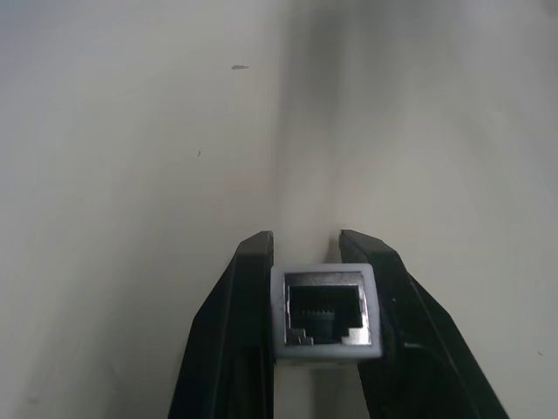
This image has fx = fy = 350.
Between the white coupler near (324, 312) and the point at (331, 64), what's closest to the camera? The white coupler near (324, 312) is the nearer one.
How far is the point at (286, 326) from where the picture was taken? About 2.7 inches from the camera.
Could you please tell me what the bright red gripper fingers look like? The gripper fingers are black, not red.
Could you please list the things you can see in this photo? Two gripper fingers, a connector with a socket, and a pale surface.
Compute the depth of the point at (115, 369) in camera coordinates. Estimated at 3.4 inches.
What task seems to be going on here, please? The gripper seems to be holding a small network-style connector above a pale surface, perhaps to move or place it.
